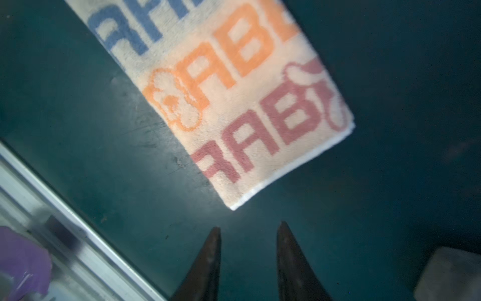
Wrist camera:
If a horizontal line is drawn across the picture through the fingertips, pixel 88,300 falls below it.
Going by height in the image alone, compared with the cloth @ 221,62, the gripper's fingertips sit lower.
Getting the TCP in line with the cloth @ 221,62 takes 0.015 m to the left and 0.077 m up.
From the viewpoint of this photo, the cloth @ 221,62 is 0.144 m away.
